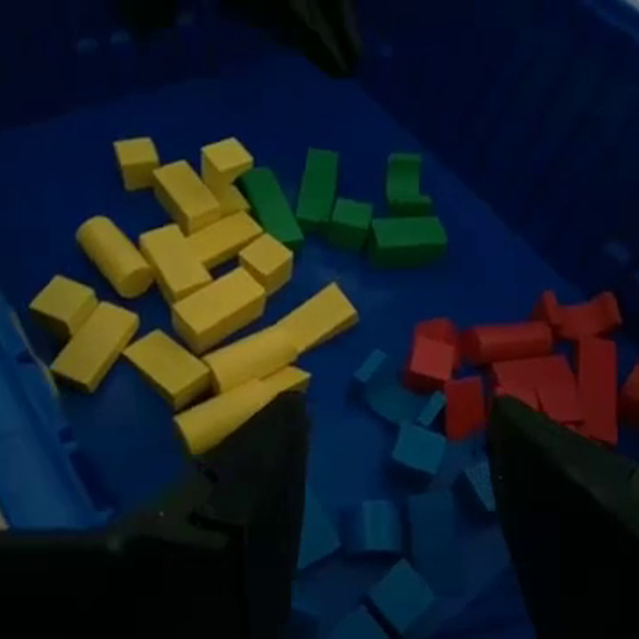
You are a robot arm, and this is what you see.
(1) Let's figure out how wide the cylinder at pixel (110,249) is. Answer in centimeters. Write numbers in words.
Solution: Three centimetres
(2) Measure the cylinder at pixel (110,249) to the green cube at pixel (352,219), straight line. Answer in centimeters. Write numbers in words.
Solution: Nineteen centimetres
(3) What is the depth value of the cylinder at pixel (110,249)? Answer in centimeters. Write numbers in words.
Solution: Forty-one centimetres
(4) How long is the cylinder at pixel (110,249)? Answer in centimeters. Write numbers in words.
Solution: Seven centimetres
